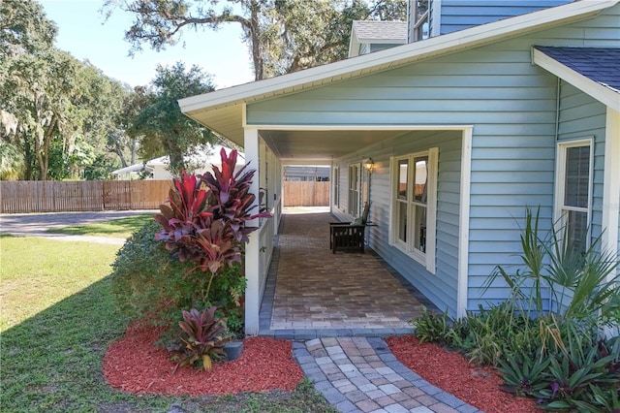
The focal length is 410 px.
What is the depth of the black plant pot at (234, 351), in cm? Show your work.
Edges: (233, 340), (233, 360)
Actual size ≈ 18.2 cm
Apparent size = 360 - 340 = 20 px
Depth = focal length * actual size / apparent size = 410 * 18.2 / 20 = 373.1 cm
